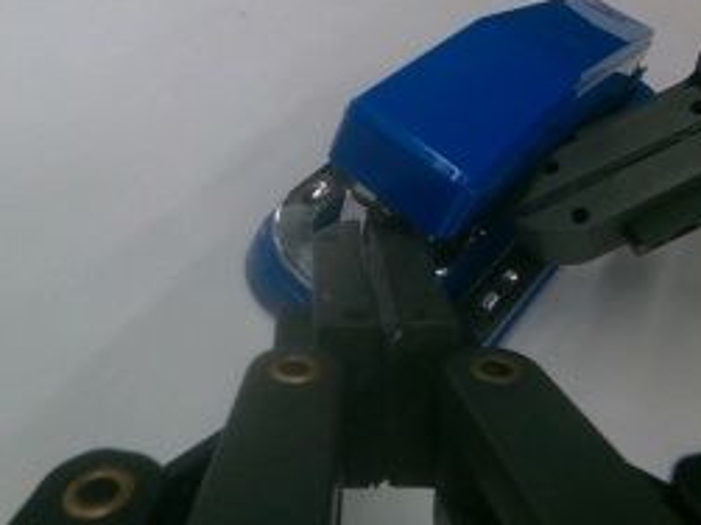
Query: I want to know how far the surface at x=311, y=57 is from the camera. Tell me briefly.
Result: About 7.3 inches.
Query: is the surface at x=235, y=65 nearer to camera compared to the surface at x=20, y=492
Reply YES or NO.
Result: NO
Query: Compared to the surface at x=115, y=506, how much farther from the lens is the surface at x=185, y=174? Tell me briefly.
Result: 3.9 inches farther.
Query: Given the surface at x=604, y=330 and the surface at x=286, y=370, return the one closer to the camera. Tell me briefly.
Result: Should be the surface at x=286, y=370.
